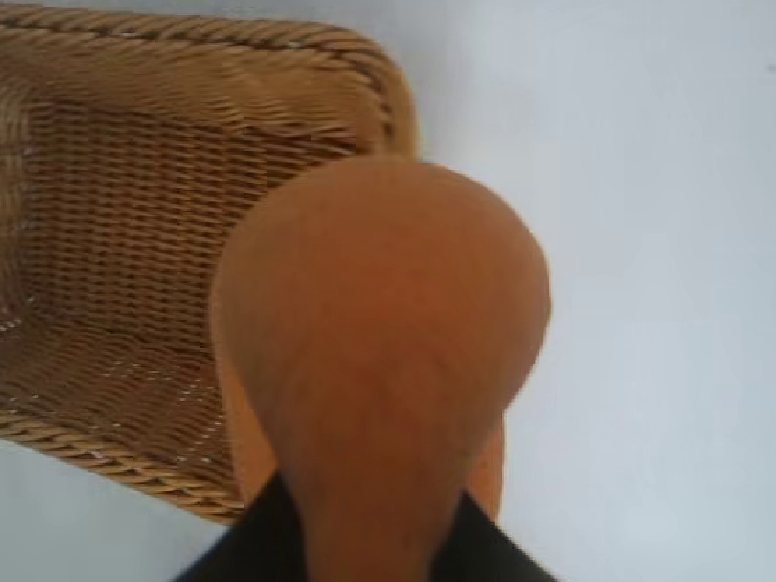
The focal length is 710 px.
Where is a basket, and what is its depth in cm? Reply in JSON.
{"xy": [94, 150], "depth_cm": 38.6}
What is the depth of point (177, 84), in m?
0.317
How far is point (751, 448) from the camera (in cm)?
29.2
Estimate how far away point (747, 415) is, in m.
0.292
